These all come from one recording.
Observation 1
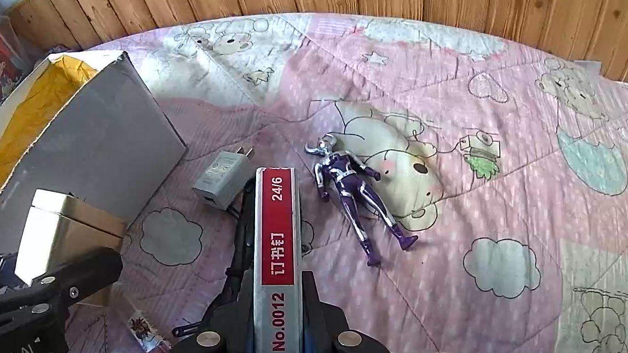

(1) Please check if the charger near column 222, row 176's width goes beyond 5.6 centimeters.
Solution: No.
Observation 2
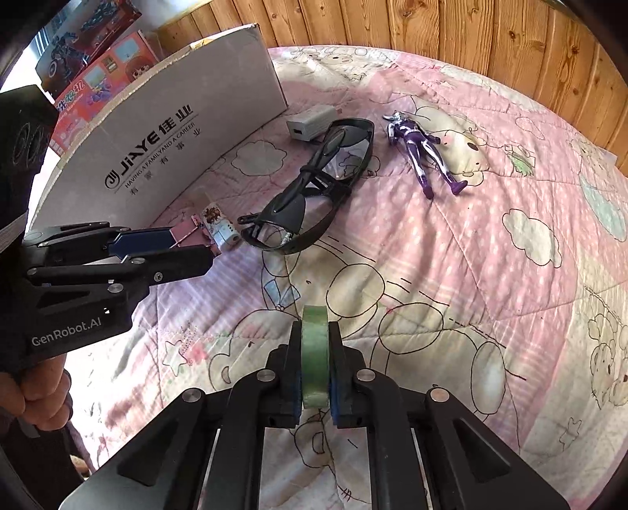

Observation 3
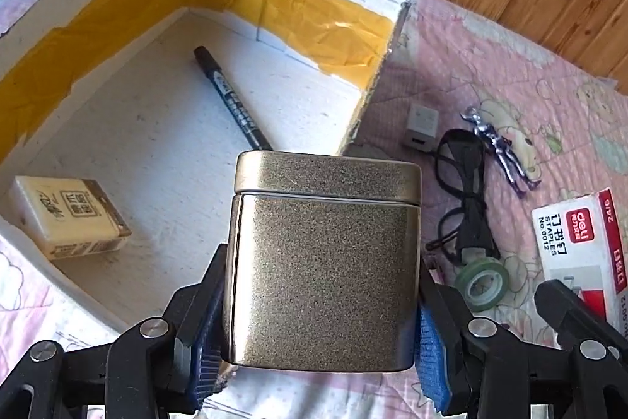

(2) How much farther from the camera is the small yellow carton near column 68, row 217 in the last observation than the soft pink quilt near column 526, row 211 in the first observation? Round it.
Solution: 4 centimeters.
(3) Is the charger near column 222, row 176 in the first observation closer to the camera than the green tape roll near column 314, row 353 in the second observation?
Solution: No.
